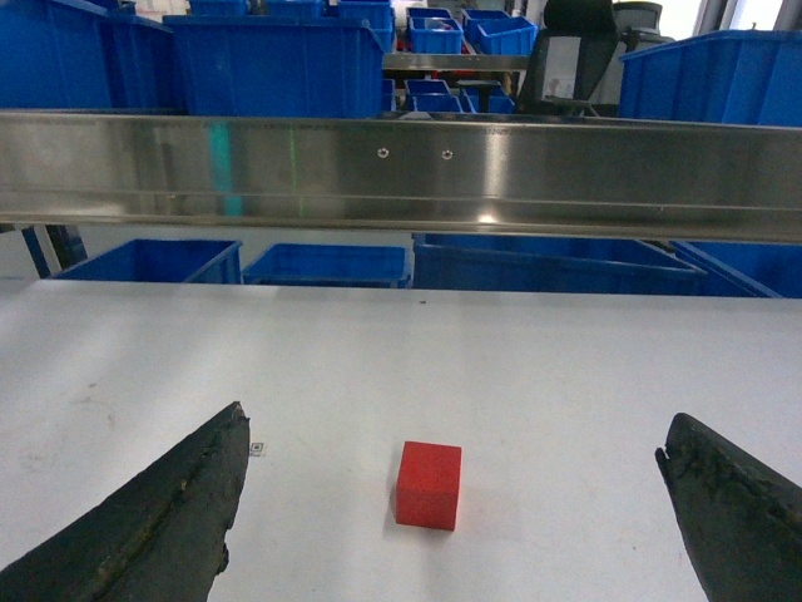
the red block at (x=427, y=488) up/down offset (gripper frame) ... down: 15.7 centimeters
the red block at (x=427, y=488) offset from the fingertips along pointing direction ... 11.7 centimeters
the red block at (x=427, y=488) lateral displacement relative to the gripper ... left: 0.1 centimeters
measured fingertip distance to the shiny steel rail at (x=597, y=176) ... 41.4 centimeters
